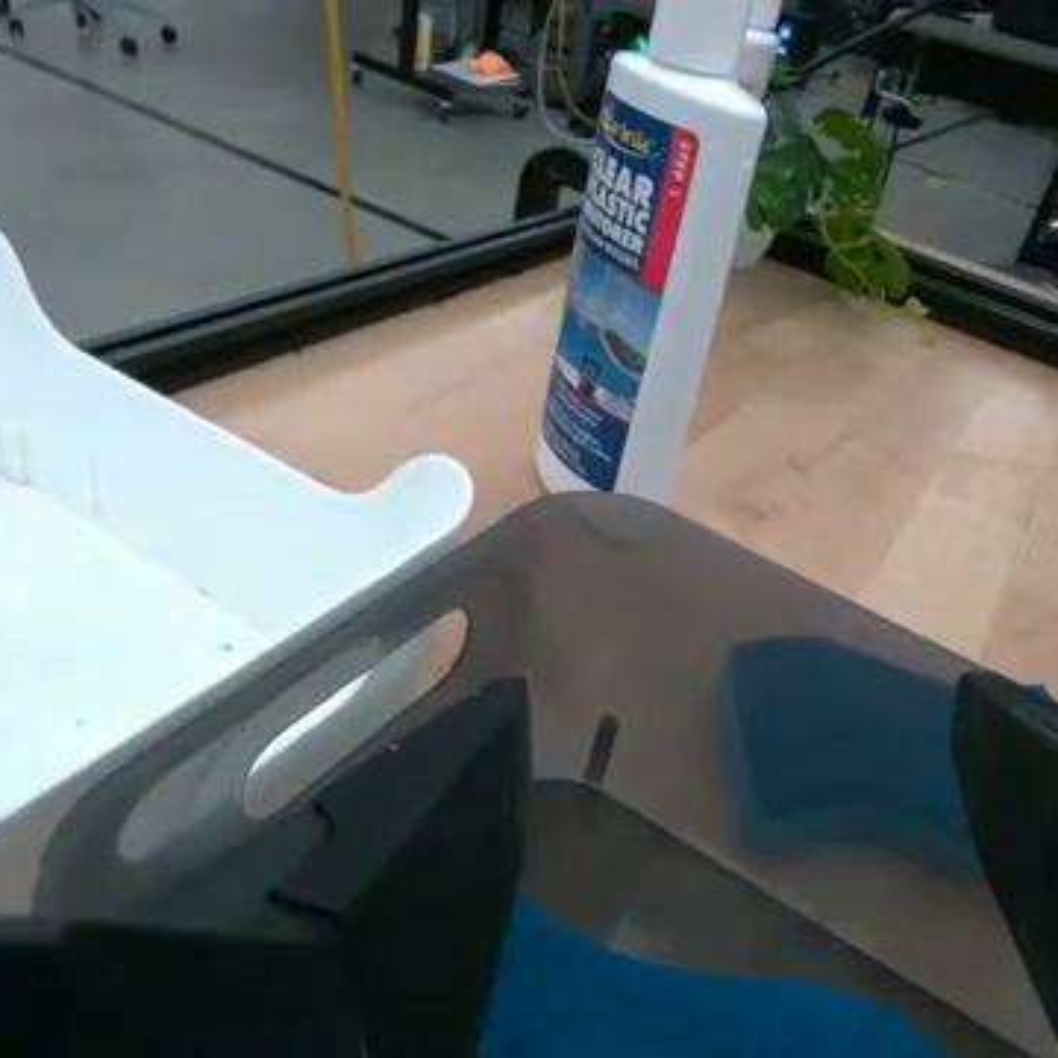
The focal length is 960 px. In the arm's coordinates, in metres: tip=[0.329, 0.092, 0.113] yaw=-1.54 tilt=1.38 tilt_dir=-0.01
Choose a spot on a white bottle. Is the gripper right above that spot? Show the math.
White bottle: at (683, 121)
Going straight down, the gripper lands at: (616, 1018)
Error right in the image ≈ -0.010 m (measured parallel to the ground, though from here the point appears right of the landing spot)
Error up in the image ≈ 0.204 m
Image right, in the arm's axes = (cos(yaw), sin(yaw)) = (cos(-1.54), sin(-1.54)) = (0.031, -1.000)
Image up, in the arm's axes = (-sin(yaw), cos(yaw)) = (1.000, 0.031)
Move = error right * image right + error up * image up = -0.010 * (0.031, -1.000) + 0.204 * (1.000, 0.031) = (0.204, 0.016) m
New position = tip + move = (0.329, 0.092) + (0.204, 0.016) = (0.533, 0.108) m
Distance to move = sqrt(0.204^2 + 0.016^2) = 0.205 m
Lined up (within 0.02 m)? 0.205 >= 0.02, so no
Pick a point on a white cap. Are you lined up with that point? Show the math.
White cap: at (703, 54)
Going straight down, the gripper lands at: (616, 1018)
Error right in the image ≈ -0.008 m (measured parallel to the ground, though from here the point appears right of the landing spot)
Error up in the image ≈ 0.215 m
Image right, in the arm's axes = (cos(yaw), sin(yaw)) = (cos(-1.54), sin(-1.54)) = (0.031, -1.000)
Image up, in the arm's axes = (-sin(yaw), cos(yaw)) = (1.000, 0.031)
Move = error right * image right + error up * image up = -0.008 * (0.031, -1.000) + 0.215 * (1.000, 0.031) = (0.215, 0.015) m
New position = tip + move = (0.329, 0.092) + (0.215, 0.015) = (0.544, 0.107) m
Distance to move = sqrt(0.215^2 + 0.015^2) = 0.216 m
Lined up (within 0.02 m)? 0.216 >= 0.02, so no
